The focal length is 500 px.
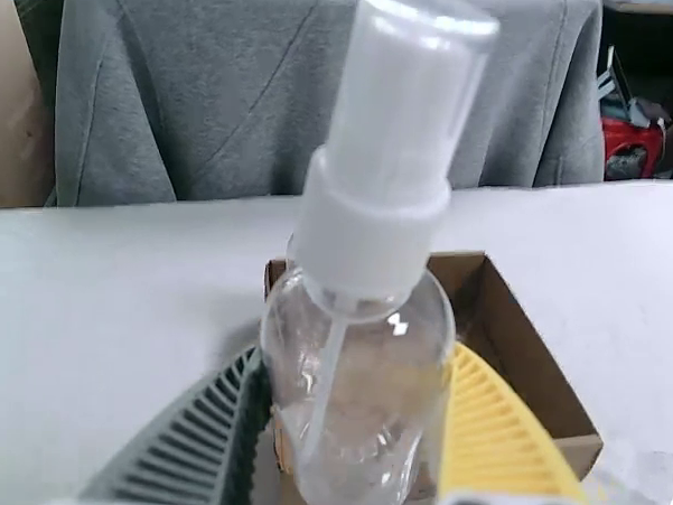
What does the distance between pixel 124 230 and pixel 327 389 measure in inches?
15.25

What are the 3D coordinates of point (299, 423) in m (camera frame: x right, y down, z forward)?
(-0.008, 0.038, 0.111)

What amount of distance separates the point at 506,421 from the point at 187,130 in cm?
46.1

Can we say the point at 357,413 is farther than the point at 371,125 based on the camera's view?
Yes

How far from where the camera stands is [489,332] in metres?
0.348

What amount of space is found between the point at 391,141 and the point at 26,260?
1.392 ft

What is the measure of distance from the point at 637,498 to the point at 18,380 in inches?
14.31

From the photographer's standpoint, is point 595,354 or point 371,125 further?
point 595,354

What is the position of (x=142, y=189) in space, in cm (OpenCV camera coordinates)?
(-19.4, -6.3, 50.6)

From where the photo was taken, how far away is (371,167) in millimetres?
72

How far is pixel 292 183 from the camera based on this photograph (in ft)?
1.715

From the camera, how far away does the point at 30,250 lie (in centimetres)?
41.6

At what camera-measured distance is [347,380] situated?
9.8 cm

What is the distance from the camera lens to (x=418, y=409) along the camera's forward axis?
103 millimetres

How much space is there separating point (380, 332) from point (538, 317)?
302mm

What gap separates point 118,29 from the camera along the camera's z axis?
455mm

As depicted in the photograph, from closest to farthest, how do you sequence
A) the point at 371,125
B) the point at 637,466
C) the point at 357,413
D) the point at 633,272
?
the point at 371,125 < the point at 357,413 < the point at 637,466 < the point at 633,272

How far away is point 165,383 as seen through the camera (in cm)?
31.3

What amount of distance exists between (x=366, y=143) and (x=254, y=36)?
1.390 feet

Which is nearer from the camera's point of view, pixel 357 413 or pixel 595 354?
pixel 357 413

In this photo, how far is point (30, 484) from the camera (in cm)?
26.4

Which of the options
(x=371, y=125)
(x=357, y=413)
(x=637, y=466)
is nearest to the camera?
(x=371, y=125)

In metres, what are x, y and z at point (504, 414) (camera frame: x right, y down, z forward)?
(0.032, 0.031, 0.098)
